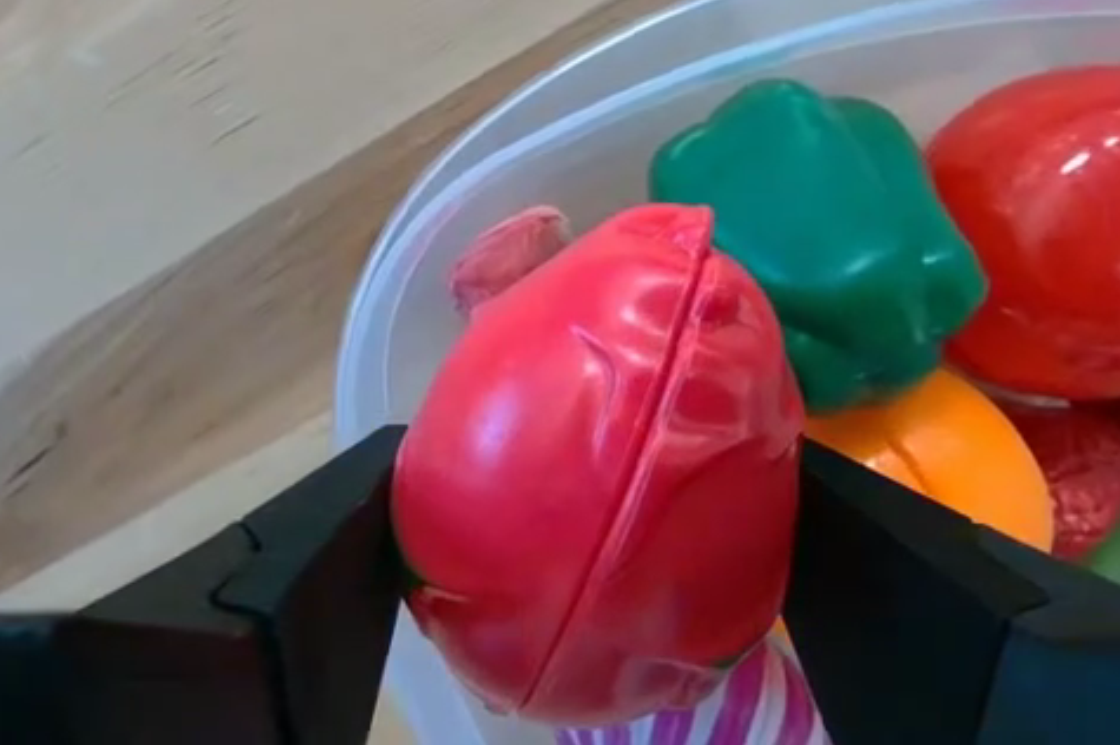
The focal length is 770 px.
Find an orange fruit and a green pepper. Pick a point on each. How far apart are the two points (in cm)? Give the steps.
Orange fruit: at (937, 456), depth ~ 11.2 cm
Green pepper: at (831, 232), depth ~ 10.4 cm
Difference across the image ~ 3.7 cm
Depth difference = 11.2 - 10.4 = 0.8 cm
Total distance = sqrt(difference across the image**2 + depth difference**2) = sqrt(3.7**2 + 0.8**2) = 3.8 cm
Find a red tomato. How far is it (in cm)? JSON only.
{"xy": [1111, 220], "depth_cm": 10.6}
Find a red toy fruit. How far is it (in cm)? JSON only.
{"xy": [607, 467], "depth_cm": 7.4}
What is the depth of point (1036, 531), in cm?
11.5
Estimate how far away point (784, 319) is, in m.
0.108
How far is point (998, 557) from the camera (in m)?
0.068
